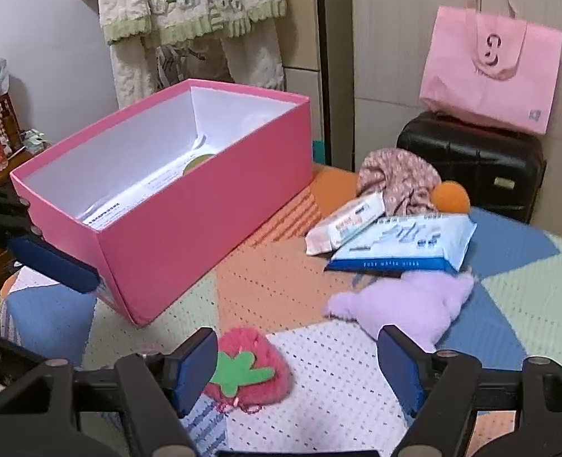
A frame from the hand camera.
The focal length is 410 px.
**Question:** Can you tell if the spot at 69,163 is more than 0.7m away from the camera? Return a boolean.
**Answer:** False

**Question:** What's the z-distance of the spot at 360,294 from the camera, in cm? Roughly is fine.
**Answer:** It's about 33cm away.

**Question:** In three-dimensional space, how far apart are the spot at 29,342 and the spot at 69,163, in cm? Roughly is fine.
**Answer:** 21cm or so.

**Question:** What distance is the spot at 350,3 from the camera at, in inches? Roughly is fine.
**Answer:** That's 46in.

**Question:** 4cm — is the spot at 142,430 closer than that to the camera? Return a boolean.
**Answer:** False

